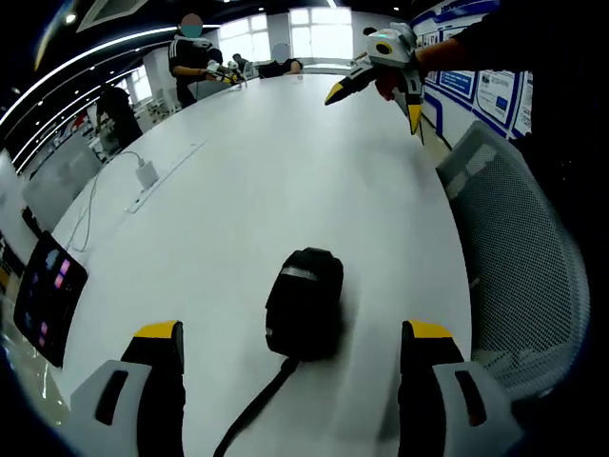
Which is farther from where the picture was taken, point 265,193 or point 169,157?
point 169,157

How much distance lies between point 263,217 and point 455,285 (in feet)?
0.891

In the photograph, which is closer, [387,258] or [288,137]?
[387,258]

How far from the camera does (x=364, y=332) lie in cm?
16.9

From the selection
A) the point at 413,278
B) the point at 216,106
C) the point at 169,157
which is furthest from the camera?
the point at 216,106

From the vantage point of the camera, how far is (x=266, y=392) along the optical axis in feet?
0.427

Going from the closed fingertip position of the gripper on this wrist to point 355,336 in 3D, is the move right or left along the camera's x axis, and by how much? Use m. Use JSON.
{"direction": "right", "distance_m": 0.050}

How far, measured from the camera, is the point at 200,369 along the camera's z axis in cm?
14.9

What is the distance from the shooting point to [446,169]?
1.045ft

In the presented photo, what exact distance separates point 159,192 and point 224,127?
0.319m

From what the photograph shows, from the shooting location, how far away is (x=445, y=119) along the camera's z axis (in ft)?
6.607

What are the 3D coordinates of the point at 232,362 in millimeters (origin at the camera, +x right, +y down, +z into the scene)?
(-63, 124, 157)

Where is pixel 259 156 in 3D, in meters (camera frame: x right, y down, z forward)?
(-0.081, -0.155, 0.387)

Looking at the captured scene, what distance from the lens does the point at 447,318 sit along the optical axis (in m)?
0.163

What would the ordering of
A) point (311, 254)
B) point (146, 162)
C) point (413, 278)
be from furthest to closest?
point (146, 162), point (413, 278), point (311, 254)

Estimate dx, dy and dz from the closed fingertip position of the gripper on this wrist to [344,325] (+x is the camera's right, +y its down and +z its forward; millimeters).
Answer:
(41, 31, 61)

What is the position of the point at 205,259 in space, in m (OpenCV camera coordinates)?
(-0.119, 0.034, 0.235)

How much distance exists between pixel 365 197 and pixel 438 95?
139.46 inches

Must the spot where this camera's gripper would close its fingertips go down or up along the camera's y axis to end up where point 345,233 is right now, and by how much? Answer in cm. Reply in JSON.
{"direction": "up", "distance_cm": 5.7}

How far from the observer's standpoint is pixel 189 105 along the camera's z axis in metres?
1.068

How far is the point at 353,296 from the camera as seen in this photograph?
194mm

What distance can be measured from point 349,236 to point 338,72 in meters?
3.061

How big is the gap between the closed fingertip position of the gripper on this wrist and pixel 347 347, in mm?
79

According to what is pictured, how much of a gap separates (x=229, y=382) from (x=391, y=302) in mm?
180

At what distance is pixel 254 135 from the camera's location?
1.510 ft

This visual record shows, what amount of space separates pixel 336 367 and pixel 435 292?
0.138m

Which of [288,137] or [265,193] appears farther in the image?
[288,137]
